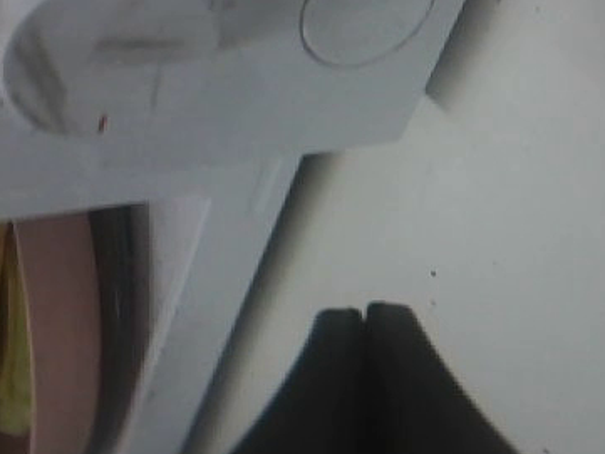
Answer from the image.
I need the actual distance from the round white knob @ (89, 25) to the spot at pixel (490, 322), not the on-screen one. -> 14.3cm.
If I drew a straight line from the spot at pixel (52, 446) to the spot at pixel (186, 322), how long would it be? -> 7.2cm.
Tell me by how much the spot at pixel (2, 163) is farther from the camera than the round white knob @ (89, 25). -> 3.4cm.
